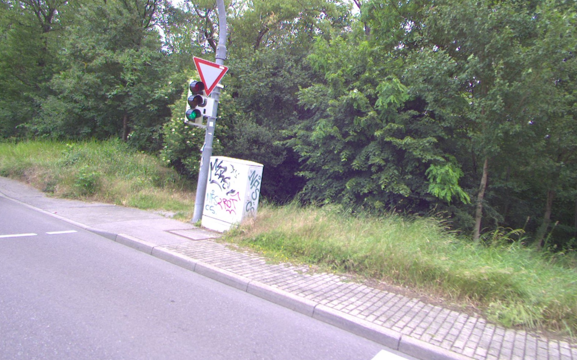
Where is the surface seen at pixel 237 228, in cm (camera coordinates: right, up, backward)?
(-99, -91, -723)

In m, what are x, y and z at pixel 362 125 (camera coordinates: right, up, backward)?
(2.06, 1.47, -10.02)

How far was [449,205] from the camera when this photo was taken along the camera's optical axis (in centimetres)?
850

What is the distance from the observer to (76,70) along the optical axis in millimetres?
15633

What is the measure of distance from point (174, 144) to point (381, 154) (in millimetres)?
6647

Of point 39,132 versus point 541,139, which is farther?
point 39,132

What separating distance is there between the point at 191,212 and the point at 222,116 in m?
4.37

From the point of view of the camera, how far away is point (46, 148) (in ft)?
45.9

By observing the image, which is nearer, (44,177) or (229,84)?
(44,177)

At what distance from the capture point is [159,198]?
34.7 ft

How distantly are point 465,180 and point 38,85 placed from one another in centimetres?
2042

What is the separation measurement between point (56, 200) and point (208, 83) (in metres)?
5.10

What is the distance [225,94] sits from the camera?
12619mm

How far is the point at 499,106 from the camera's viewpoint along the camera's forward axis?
717cm

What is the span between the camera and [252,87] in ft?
41.8

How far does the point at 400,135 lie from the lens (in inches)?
376

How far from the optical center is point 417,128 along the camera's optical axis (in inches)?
370

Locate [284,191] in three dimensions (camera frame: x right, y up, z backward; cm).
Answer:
(-17, -46, -1497)

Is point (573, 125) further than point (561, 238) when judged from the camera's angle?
No

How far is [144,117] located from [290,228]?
1013 centimetres

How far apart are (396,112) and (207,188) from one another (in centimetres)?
582

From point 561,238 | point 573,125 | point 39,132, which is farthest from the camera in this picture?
point 39,132

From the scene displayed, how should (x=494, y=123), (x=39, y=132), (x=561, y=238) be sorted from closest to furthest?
1. (x=494, y=123)
2. (x=561, y=238)
3. (x=39, y=132)
